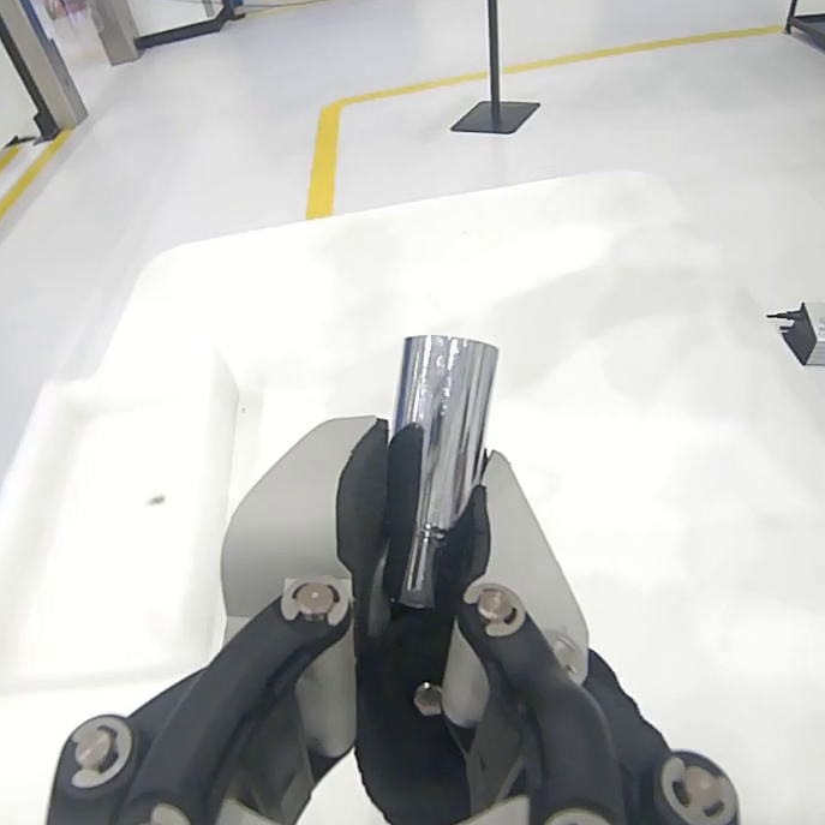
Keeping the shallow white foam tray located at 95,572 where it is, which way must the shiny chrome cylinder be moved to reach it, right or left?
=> left
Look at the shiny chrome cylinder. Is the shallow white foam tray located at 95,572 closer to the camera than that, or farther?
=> farther
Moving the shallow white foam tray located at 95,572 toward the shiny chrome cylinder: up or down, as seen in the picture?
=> up
